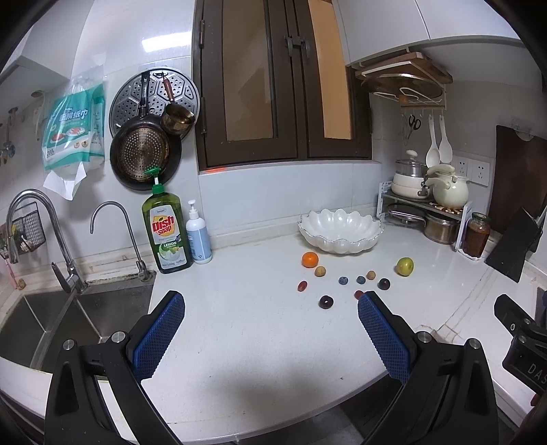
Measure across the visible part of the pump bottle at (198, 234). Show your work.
True size ≈ 19.1 cm
Edge pixels: (191, 199), (204, 264)
Size in pixels = √((204 − 191)² + (264 − 199)²) = 66 px
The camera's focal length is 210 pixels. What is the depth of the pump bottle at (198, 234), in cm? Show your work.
Depth = focal length × true size / size in pixels = 210 × 19.1 / 66 = 60.8 cm
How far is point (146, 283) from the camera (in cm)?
52.5
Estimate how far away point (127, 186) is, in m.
0.52
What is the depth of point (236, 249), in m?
0.68
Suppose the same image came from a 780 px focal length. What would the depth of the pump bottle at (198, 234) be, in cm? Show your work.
Depth = focal length × true size / size in pixels = 780 × 19.1 / 66 = 225.7 cm
